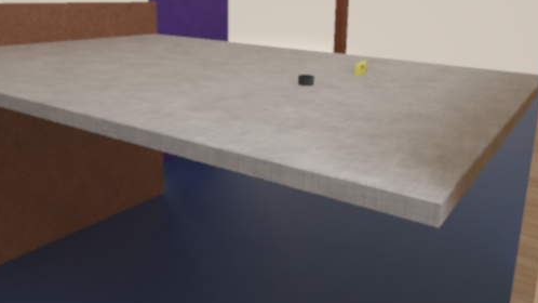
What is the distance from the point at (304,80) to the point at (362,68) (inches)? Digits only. 9
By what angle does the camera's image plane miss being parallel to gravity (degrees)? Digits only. 19
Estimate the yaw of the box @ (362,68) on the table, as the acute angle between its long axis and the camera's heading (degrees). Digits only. 22
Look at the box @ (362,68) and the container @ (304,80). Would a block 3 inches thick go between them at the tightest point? yes
